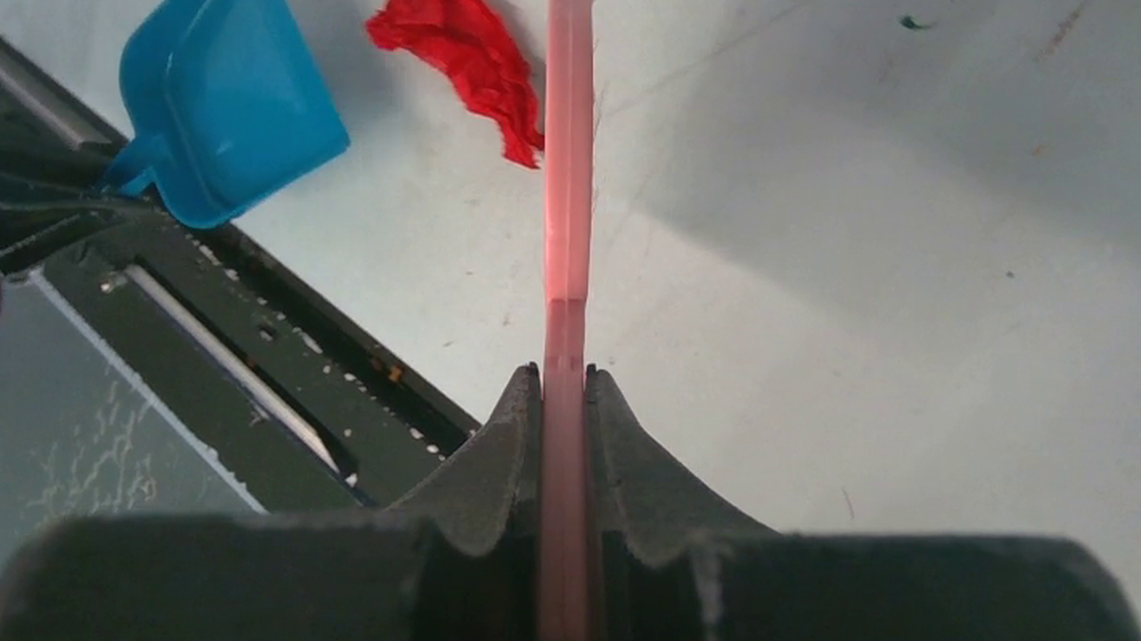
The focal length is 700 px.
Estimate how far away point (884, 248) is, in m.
0.27
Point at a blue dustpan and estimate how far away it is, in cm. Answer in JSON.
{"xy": [238, 126], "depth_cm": 37.0}
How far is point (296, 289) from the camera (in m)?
0.43
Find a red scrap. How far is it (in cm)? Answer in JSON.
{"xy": [437, 21], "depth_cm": 32.6}
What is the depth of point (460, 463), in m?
0.09
